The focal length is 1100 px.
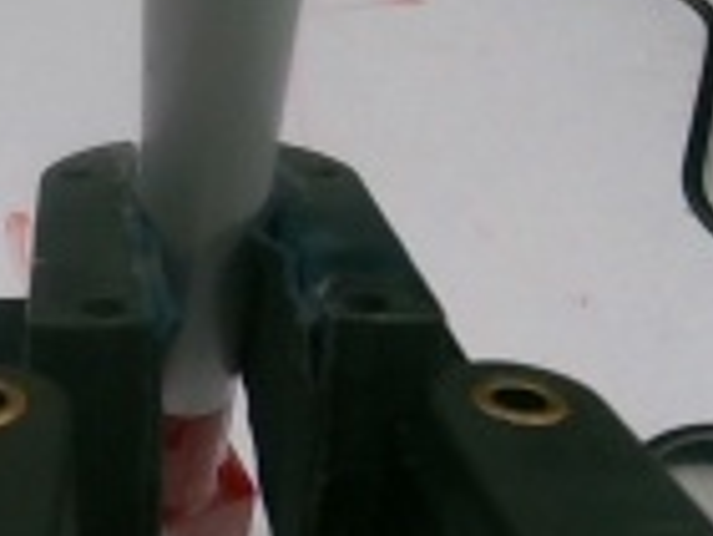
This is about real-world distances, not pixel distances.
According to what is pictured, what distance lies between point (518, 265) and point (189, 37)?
111 mm

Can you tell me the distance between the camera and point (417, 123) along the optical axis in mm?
212

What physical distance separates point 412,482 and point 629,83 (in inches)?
6.41

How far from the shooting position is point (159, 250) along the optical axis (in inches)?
3.75

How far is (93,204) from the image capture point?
0.097 m

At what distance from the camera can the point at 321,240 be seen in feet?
0.307

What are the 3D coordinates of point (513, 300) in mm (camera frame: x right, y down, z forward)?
(24, 5, 182)

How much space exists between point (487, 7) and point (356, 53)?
0.034 m

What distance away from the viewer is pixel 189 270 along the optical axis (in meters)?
0.099

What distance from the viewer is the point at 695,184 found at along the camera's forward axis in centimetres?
21.0

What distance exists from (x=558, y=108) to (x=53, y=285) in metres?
0.154

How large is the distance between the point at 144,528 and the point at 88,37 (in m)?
0.156

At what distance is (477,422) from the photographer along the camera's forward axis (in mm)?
78

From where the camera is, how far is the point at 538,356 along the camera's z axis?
175 mm

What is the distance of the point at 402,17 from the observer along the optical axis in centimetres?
23.7

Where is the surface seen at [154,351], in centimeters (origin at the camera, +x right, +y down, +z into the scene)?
(-1.5, 0.6, 8.0)

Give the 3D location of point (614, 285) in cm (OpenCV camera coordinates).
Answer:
(4.0, 0.3, 18.8)
